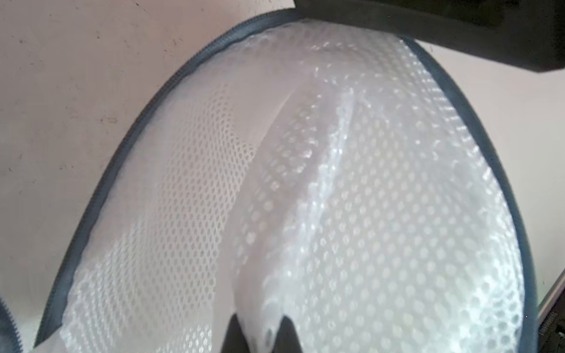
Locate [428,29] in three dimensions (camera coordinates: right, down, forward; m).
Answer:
(0.043, -0.041, 0.118)

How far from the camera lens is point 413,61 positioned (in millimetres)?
117

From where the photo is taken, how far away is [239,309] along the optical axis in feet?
0.30

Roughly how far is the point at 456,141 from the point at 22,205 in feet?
0.55

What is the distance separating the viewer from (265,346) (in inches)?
3.39

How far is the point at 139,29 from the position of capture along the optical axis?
0.614ft

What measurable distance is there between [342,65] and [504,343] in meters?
0.08

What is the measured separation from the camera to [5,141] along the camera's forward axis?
0.16m

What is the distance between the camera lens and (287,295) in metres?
0.10

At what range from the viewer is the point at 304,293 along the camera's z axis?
101 millimetres

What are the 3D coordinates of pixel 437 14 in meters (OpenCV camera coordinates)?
(0.045, -0.045, 0.115)

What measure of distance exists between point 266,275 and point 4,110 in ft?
0.45

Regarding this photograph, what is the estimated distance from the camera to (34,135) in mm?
167

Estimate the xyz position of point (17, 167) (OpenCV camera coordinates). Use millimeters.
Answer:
(-112, -4, 165)

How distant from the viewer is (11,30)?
0.16 metres
